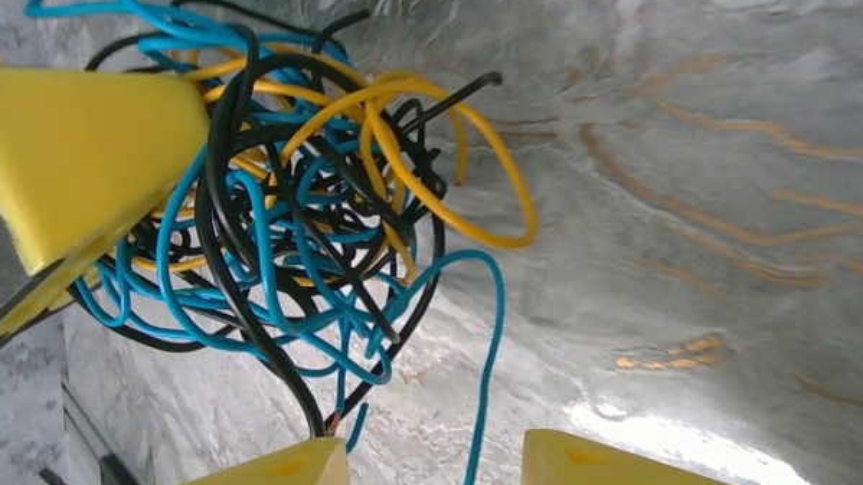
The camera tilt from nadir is 47 degrees.
